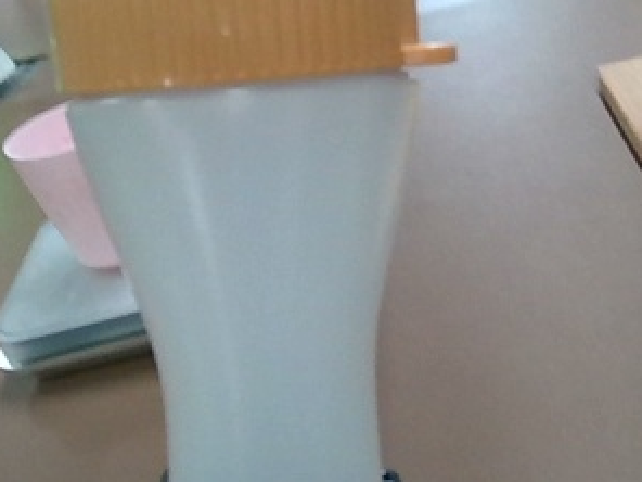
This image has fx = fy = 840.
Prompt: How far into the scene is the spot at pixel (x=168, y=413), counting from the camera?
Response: Approximately 11.3 centimeters

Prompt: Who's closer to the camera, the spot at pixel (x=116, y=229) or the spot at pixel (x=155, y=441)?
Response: The spot at pixel (x=116, y=229)

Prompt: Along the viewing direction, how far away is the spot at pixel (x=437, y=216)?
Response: Approximately 52.3 centimeters

